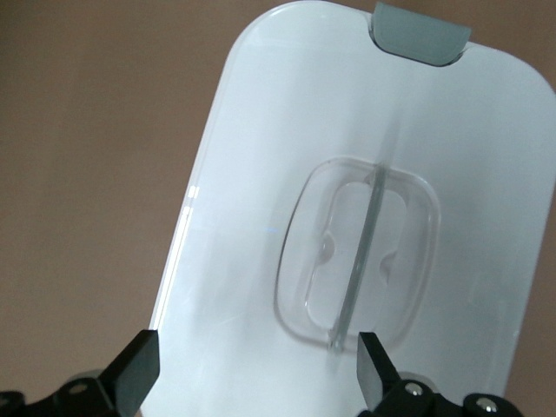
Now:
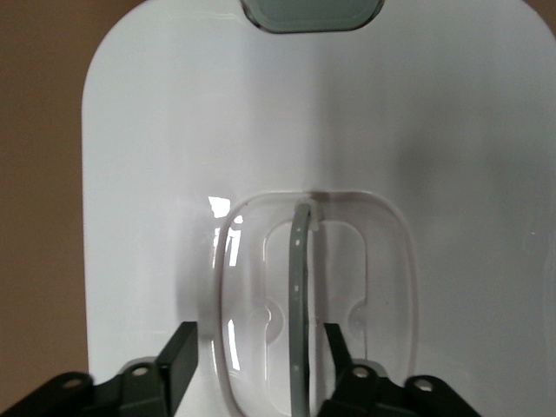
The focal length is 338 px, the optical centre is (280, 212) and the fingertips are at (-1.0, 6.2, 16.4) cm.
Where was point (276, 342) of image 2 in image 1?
[324, 266]
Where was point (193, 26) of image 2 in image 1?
[330, 27]
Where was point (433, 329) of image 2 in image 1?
[436, 287]
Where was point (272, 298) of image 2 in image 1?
[330, 233]
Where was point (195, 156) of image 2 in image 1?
[305, 118]
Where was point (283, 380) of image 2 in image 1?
[322, 297]
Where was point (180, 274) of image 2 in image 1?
[268, 196]
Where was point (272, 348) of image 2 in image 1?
[319, 270]
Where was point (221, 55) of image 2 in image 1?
[343, 53]
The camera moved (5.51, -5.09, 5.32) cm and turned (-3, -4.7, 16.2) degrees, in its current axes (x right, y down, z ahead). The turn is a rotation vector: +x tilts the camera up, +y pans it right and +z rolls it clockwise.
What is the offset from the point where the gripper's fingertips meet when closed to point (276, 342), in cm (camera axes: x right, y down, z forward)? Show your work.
Same point in image 1: (324, 266)
Lens distortion: small
With the camera's turn undone = (324, 266) rotated by (3, 4.7, -16.2) degrees = (363, 230)
Disparity in y = 230 - 342 = -112 px
Pixels from centre = 230 - 212 = 18 px
Depth = (focal length · move down - pixels from centre · move ahead) / disparity = (338 · (-5.09) - 18 · 5.32) / (-112) = (-1720.42 - 95.76) / (-112) = -1816.18 / (-112) = 16.2 cm
Right of the camera = (x - centre x) · depth / focal length = (276 - 280) · 16.2 / 338 = -0.2 cm
Down from the camera = (y - centre y) · depth / focal length = (342 - 212) · 16.2 / 338 = 6.2 cm
From the fingertips = (right, down, depth) - fingertips = (-0.2, 6.2, 16.2) - (-1.0, 6.2, 16.4) = (0.8, 0.0, -0.2) cm
Between the fingers? yes
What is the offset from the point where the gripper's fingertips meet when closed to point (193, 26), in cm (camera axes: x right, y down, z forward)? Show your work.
Same point in image 1: (330, 27)
Lens distortion: small
With the camera's turn undone = (330, 27) rotated by (3, 4.7, -16.2) degrees = (302, -9)
Disparity in x = 302 - 193 = 109 px
Pixels from centre = 302 - 280 = 22 px
Depth = (focal length · move right - pixels from centre · move ahead) / disparity = (338 · 5.51 - 22 · 5.32) / 109 = (1862.38 - 117.04) / 109 = 1745.34 / 109 = 16.0 cm
Right of the camera = (x - centre x) · depth / focal length = (193 - 280) · 16.0 / 338 = -4.1 cm
Down from the camera = (y - centre y) · depth / focal length = (26 - 212) · 16.0 / 338 = -8.8 cm
From the fingertips = (right, down, depth) - fingertips = (-4.1, -8.8, 16.0) - (-1.0, 6.2, 16.4) = (-3.1, -15.0, -0.4) cm
Between the fingers? no
